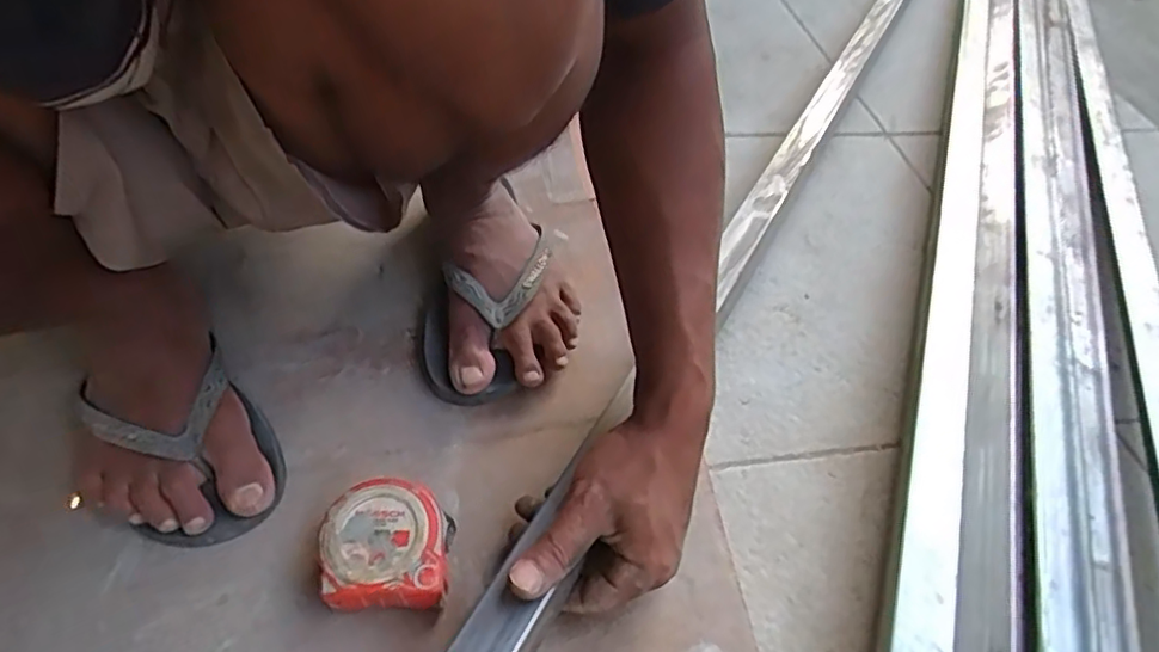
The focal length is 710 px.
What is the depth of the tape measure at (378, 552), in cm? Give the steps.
Opposite edges: (318, 532), (454, 532)
Real span ≈ 8.3 cm
Span in the image = 454 − 318 = 136 px
Depth = focal length × real span ÷ span in the image = 710 × 8.3 ÷ 136 = 43.3 cm
